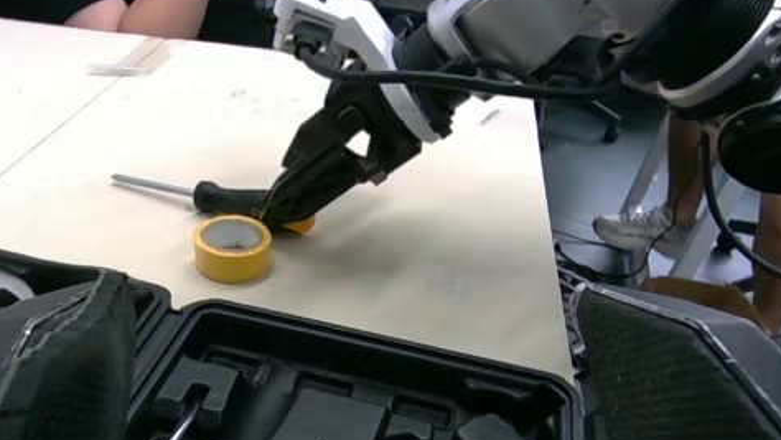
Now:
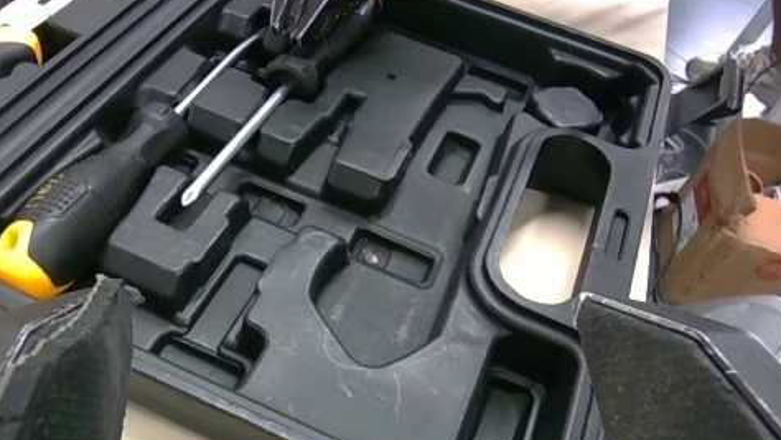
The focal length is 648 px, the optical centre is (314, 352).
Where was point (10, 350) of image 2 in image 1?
on the gripper
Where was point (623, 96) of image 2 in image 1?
[541, 412]
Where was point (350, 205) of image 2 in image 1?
out of view
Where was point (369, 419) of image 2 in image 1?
out of view
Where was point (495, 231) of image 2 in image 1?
out of view
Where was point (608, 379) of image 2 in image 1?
on the gripper
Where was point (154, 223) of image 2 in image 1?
out of view
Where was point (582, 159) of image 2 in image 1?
out of view
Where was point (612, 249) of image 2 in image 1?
out of view
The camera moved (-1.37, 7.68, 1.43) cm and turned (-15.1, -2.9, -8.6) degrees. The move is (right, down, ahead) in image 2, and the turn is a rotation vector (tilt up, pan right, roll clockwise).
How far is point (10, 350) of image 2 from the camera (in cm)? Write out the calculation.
Same point in image 1: it moves with the camera, so can't triangulate
Depth ≈ 6.7 cm
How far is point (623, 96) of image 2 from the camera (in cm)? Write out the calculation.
Same point in image 1: (541, 412)
Lens distortion: small
With the camera's turn undone = (541, 412) rotated by (15.1, 2.9, 8.6) degrees = (581, 277)
Parallax in y = 277 − 96 = 181 px
Pixels from centre = 277 − 352 = -75 px
Depth = (focal length × move down − pixels from centre × move ahead) ÷ parallax = (648 × 7.68 − (-75) × 1.43) ÷ 181 = (4976.64 − (-107.25)) ÷ 181 = 5083.89 ÷ 181 = 28.1 cm
